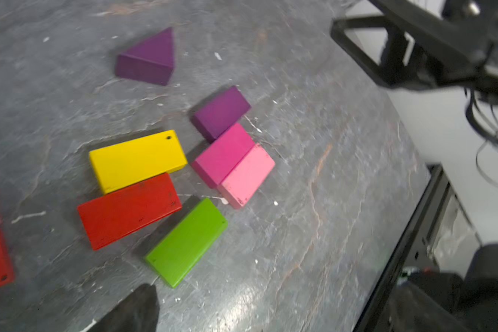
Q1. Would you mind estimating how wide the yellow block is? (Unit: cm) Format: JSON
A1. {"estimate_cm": 3.0}

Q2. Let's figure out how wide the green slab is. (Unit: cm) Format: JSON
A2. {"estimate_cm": 2.9}

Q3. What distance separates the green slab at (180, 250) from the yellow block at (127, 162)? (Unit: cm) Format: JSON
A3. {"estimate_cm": 7.2}

